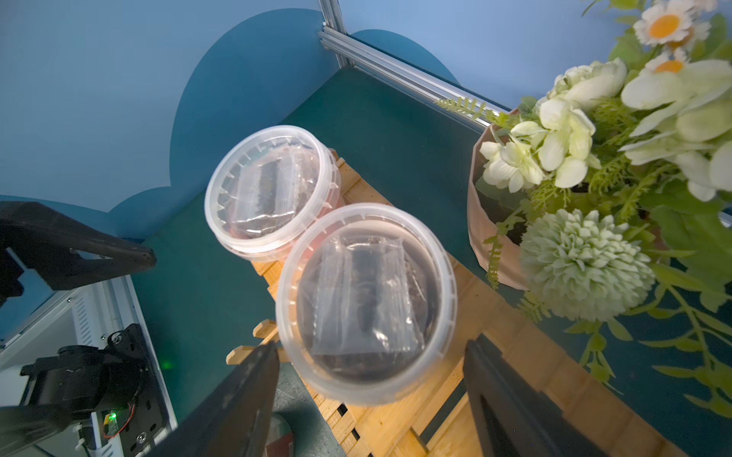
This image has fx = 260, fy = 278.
Is my end effector aligned on the bagged packet at <364, 296> inside 0.3 inches? Answer yes or no. Answer: no
The bagged packet at <364, 296>: still ahead of the fingertips after they advance 1.1 inches in the direction they face? Answer yes or no. Answer: no
